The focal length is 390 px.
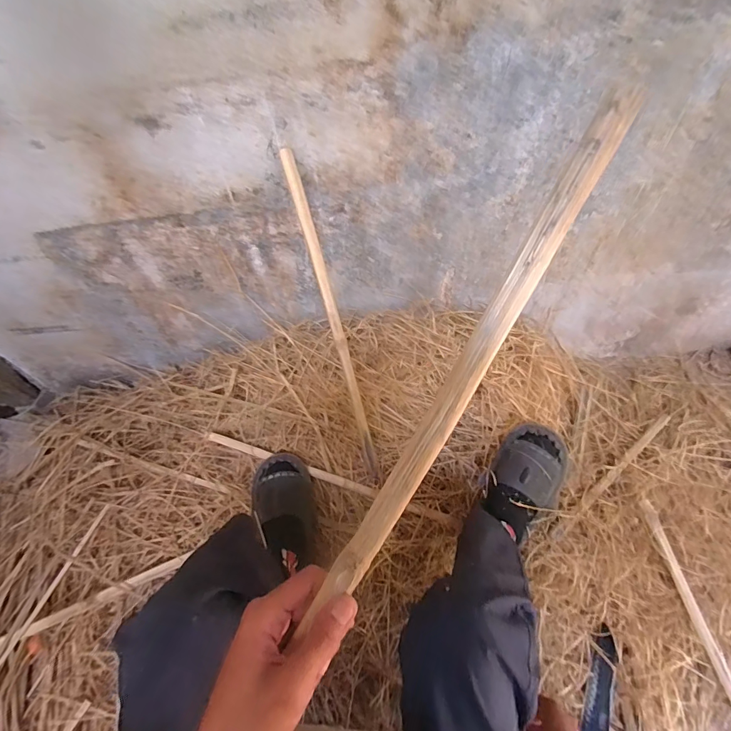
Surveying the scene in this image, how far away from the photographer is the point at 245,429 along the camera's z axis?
955mm

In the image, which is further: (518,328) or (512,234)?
(518,328)

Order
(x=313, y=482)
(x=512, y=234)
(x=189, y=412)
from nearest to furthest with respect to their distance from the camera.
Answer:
(x=512, y=234)
(x=313, y=482)
(x=189, y=412)

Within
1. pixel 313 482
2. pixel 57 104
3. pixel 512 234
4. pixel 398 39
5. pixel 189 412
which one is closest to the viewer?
pixel 398 39

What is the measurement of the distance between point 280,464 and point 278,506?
8.8 centimetres

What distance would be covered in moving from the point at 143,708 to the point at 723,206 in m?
1.139

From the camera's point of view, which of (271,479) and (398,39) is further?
(271,479)

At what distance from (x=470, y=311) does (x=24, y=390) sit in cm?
125.8

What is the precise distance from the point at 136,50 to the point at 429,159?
45.5 cm

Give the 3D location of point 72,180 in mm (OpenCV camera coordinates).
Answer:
(-517, -326, 693)

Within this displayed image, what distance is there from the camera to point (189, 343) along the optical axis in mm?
1059

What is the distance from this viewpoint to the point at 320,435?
3.044 ft

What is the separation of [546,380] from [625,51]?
586 millimetres

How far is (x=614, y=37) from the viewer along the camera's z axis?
0.542m

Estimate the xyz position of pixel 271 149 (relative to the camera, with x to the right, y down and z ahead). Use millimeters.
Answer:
(-157, -362, 658)

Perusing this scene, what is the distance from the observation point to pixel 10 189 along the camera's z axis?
69.7 centimetres

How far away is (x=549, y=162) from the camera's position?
26.75 inches

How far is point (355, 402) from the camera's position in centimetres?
82.1

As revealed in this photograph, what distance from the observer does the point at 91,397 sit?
1147mm

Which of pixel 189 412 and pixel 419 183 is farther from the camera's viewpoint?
pixel 189 412

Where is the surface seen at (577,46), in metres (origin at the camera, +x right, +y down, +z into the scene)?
(0.299, -0.450, 0.553)

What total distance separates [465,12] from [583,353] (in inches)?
33.68

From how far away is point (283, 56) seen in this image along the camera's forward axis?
0.555m
